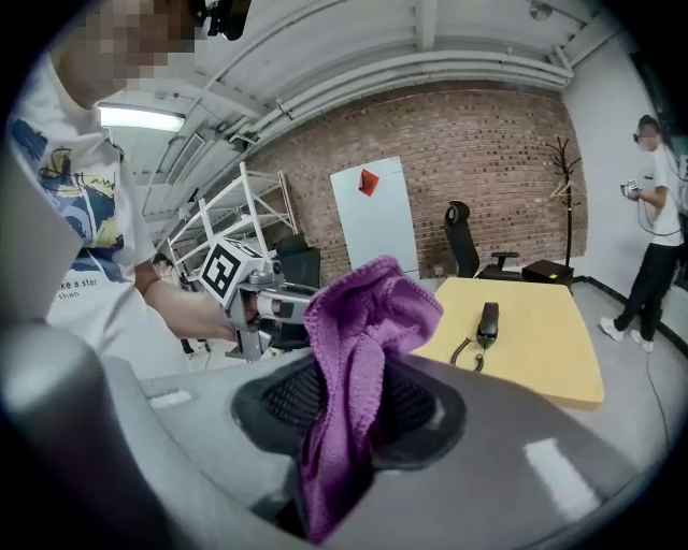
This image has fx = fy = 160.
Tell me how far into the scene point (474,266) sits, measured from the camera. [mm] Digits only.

1128

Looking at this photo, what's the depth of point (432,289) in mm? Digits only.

1701

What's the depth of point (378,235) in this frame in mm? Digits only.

1128

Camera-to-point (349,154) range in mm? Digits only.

1493

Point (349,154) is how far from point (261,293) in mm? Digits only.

1852

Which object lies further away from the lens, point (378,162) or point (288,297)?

point (378,162)

